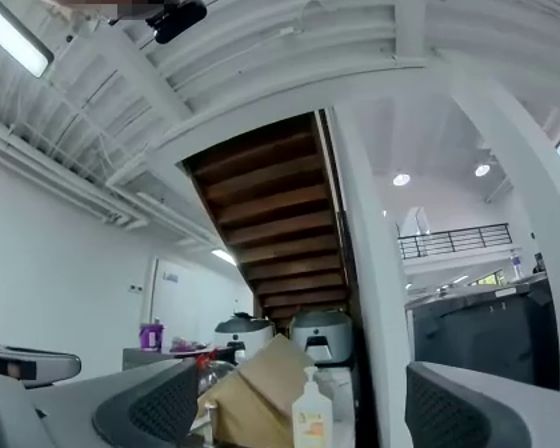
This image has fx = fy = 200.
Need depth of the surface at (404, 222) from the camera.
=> about 224.7 in
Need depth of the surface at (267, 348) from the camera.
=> about 28.4 in
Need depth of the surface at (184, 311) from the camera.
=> about 112.2 in
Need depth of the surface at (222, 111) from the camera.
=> about 52.8 in
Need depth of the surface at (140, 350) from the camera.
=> about 35.2 in
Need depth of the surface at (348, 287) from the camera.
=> about 90.0 in
